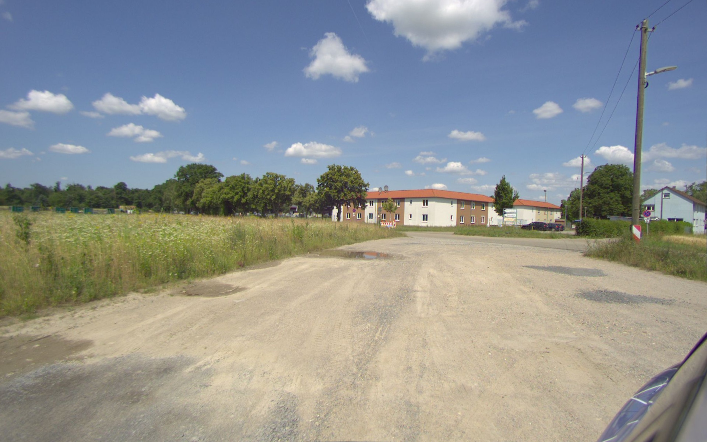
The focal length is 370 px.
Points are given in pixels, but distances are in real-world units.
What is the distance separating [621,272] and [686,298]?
339cm

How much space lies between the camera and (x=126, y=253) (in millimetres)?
7663

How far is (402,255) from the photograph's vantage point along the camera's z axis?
15035mm

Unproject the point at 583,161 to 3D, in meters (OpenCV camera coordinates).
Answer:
(27.24, -6.12, 42.34)

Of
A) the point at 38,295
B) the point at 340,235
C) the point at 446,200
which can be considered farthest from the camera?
the point at 446,200

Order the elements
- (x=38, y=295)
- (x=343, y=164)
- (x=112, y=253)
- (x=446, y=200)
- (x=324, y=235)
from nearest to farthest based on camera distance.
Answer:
(x=38, y=295)
(x=112, y=253)
(x=324, y=235)
(x=343, y=164)
(x=446, y=200)

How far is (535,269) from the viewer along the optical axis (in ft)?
34.2

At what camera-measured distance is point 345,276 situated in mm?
9158

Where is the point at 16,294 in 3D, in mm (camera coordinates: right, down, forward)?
(-4880, 1103, 5373)

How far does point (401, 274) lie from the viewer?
31.1ft

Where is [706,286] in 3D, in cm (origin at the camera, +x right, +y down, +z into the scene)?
(802, 149, 820)

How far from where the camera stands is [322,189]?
2402 inches

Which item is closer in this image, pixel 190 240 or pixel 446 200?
pixel 190 240

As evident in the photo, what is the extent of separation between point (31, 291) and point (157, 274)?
7.18ft

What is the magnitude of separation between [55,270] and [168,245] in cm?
294

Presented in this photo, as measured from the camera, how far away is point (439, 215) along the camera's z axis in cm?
6883

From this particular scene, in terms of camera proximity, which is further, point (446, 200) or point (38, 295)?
point (446, 200)

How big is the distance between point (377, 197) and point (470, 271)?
230 feet

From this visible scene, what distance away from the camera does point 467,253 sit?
15.4 m

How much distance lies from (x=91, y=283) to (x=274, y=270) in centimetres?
421

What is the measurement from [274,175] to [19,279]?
75323 millimetres

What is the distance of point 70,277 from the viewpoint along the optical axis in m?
6.52
